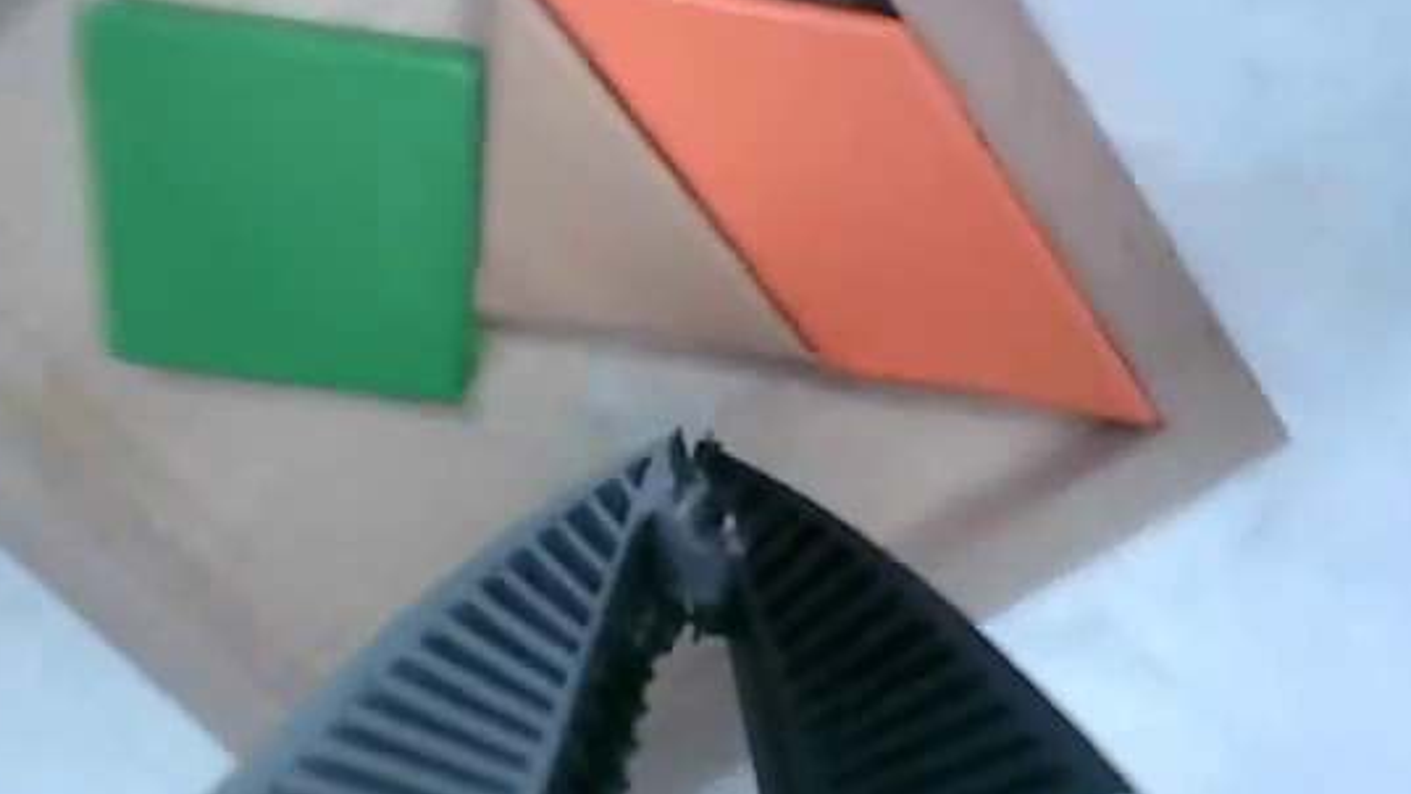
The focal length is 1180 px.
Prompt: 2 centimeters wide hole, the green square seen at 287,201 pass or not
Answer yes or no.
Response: No.

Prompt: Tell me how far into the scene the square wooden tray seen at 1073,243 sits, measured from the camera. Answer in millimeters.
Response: 115 millimeters.

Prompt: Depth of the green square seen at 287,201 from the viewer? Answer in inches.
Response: About 4.5 inches.

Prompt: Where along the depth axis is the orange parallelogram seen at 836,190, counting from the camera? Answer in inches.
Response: Roughly 4.4 inches.

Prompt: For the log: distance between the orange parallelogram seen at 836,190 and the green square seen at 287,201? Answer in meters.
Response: Roughly 0.053 meters in a straight line.

